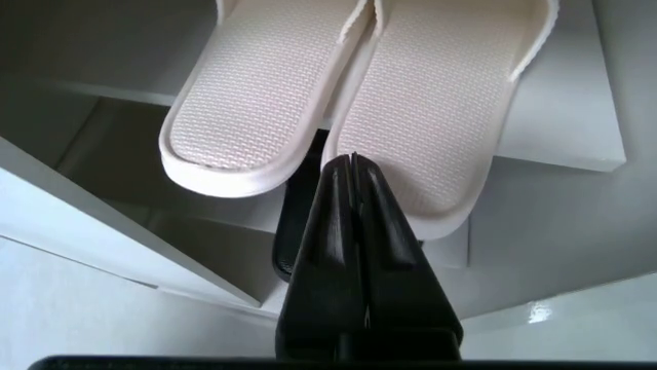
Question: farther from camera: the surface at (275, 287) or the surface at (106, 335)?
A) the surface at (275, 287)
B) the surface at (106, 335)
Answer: B

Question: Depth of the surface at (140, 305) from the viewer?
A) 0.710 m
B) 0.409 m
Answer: A

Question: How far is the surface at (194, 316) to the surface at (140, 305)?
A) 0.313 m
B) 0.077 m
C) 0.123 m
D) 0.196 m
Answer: C

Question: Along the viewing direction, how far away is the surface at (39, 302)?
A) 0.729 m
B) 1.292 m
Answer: A

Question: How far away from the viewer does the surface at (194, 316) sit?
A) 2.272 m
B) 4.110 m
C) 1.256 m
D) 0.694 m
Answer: D

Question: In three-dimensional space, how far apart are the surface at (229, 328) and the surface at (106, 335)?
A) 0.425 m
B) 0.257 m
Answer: B

